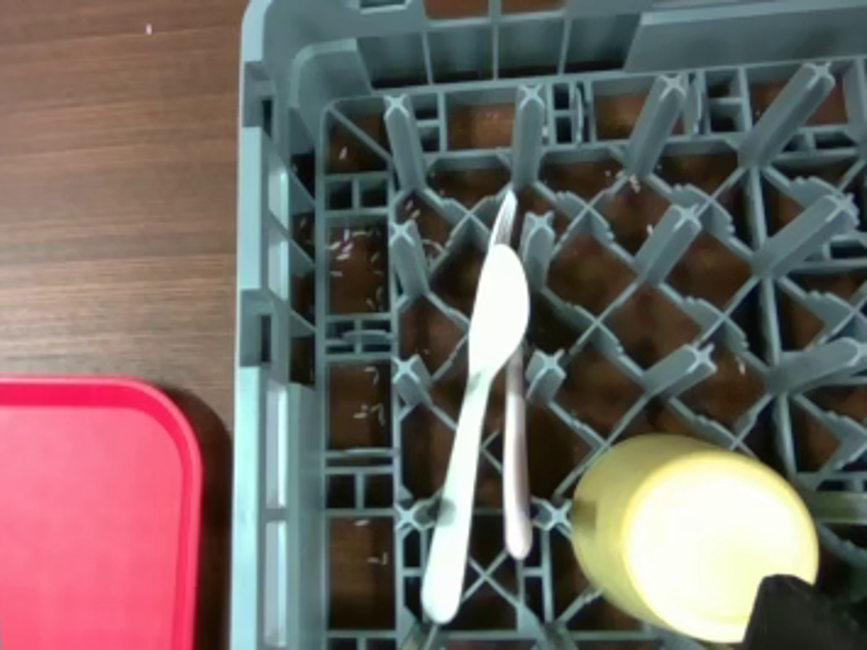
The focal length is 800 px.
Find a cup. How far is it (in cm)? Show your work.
Pixel: (689, 519)
Endpoints: (665, 624), (723, 451)
Size in the image = sqrt((723 - 665)^2 + (624 - 451)^2) = 182 px
Real size ≈ 5.5 cm
Depth = focal length * real size / size in the image = 800 * 5.5 / 182 = 24.2 cm
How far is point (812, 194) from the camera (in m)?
0.349
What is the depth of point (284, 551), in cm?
30.5
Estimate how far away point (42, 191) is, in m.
0.432
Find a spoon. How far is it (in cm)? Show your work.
Pixel: (501, 311)
Endpoints: (438, 622), (512, 253)
Size in the image = sqrt((512 - 438)^2 + (622 - 253)^2) = 376 px
Real size ≈ 15.3 cm
Depth = focal length * real size / size in the image = 800 * 15.3 / 376 = 32.6 cm
